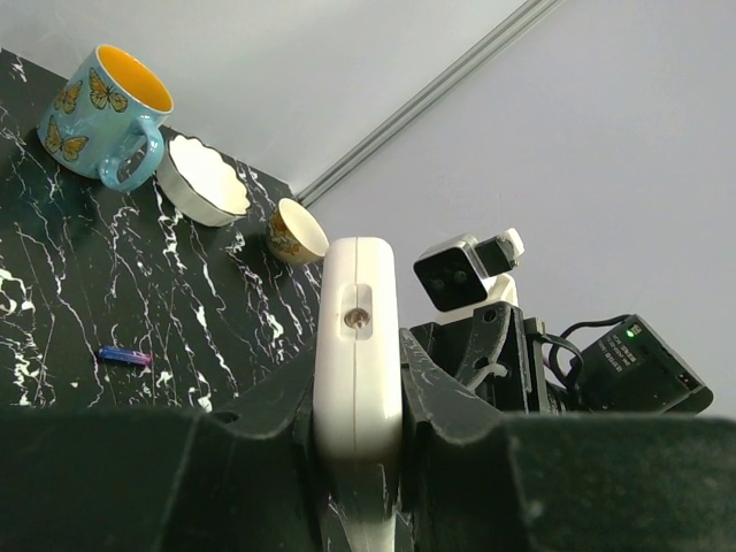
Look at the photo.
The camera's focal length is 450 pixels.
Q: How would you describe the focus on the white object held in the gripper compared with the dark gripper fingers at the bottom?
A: The white object looks sharper; the fingers are blurry.
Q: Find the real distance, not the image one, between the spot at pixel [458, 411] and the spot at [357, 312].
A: 28 mm.
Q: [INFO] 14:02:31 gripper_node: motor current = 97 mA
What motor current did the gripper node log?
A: The gripper node logged a motor current of 97 mA.
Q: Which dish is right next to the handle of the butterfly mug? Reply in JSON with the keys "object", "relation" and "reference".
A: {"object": "white scalloped dish", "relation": "next to", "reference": "butterfly mug"}
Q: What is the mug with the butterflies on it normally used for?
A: It is normally used for drinking hot drinks such as tea or coffee.
